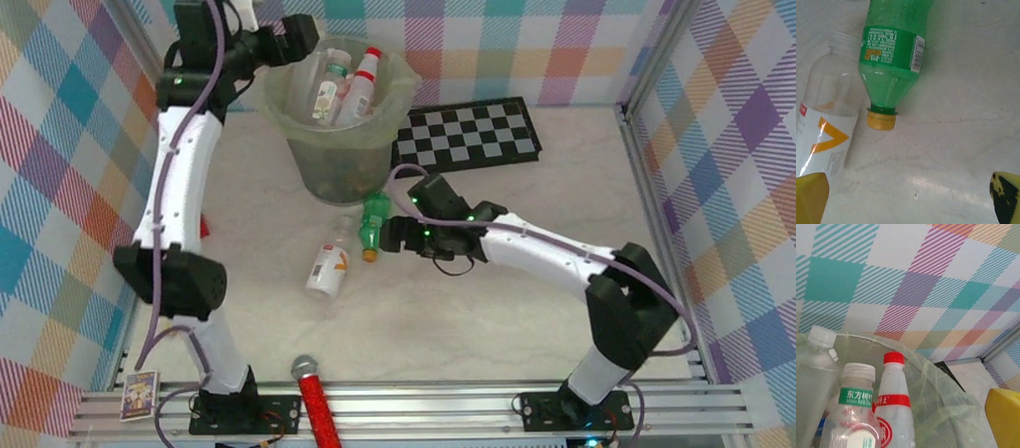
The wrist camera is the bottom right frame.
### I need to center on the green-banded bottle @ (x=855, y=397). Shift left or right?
left

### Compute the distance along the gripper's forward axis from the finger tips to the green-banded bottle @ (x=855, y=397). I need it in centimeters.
10 centimeters

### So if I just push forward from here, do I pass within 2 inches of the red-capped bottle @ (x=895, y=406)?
no

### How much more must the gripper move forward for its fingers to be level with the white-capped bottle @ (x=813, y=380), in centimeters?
11 centimeters

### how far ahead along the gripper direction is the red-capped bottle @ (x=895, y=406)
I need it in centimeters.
11 centimeters

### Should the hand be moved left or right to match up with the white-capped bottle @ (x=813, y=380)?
left

